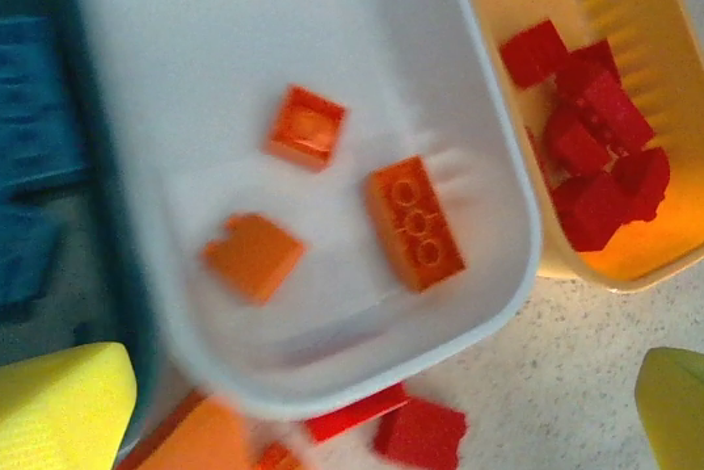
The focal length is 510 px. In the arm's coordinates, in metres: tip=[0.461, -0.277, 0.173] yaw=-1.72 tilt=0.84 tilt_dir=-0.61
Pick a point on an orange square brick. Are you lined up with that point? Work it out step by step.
Orange square brick: at (254, 257)
Spot straight below the gripper: (235, 340)
Error right in the image ≈ 0.002 m
Error up in the image ≈ 0.034 m
Image right, in the arm's axes = (cos(yaw), sin(yaw)) = (cos(-1.72), sin(-1.72)) = (-0.149, -0.989)
Image up, in the arm's axes = (-sin(yaw), cos(yaw)) = (0.989, -0.149)
Move = error right × image right + error up × image up = 0.002 × (-0.149, -0.989) + 0.034 × (0.989, -0.149) = (0.033, -0.007) m
Target = tip + move = (0.461, -0.277) + (0.033, -0.007) = (0.494, -0.284) m
Length of the move = √(0.033² + (-0.007)²) = 0.034 m
Lined up (within 0.02 m)? 0.034 ≥ 0.02, so no
